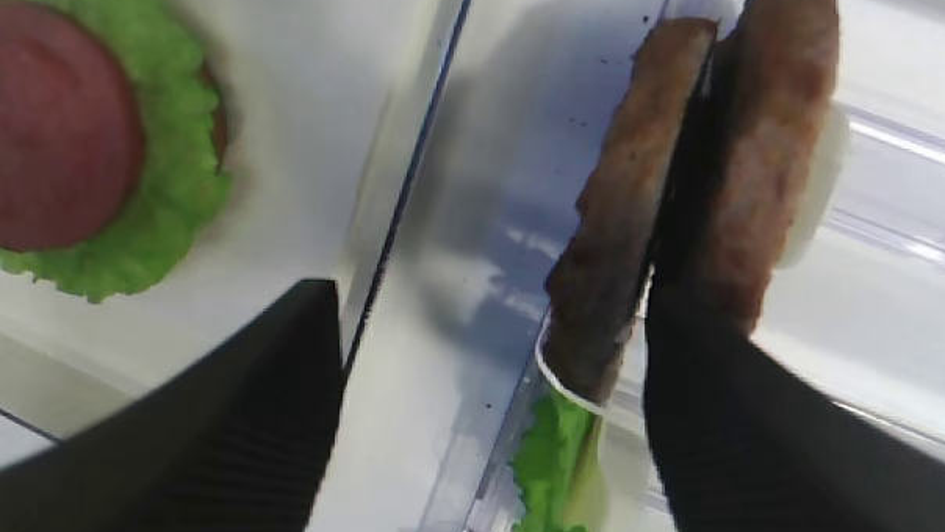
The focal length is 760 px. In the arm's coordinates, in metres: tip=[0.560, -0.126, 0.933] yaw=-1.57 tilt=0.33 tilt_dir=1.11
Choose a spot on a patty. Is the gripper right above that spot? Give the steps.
Patty: at (71, 127)
Where the gripper would land: (545, 261)
Gap right in the picture: about -0.164 m
Gap up in the picture: about 0.008 m
Picture right, in the arm's axes = (cos(yaw), sin(yaw)) = (cos(-1.57), sin(-1.57)) = (0.001, -1.000)
Picture up, in the arm's axes = (-sin(yaw), cos(yaw)) = (1.000, 0.001)
Move = gap right * picture right + gap up * picture up = -0.164 * (0.001, -1.000) + 0.008 * (1.000, 0.001) = (0.008, 0.164) m
Target = tip + move = (0.560, -0.126) + (0.008, 0.164) = (0.568, 0.038) m
Distance to move = sqrt(0.008^2 + 0.164^2) = 0.164 m
Lined up (within 0.02 m)? 0.164 >= 0.02, so no
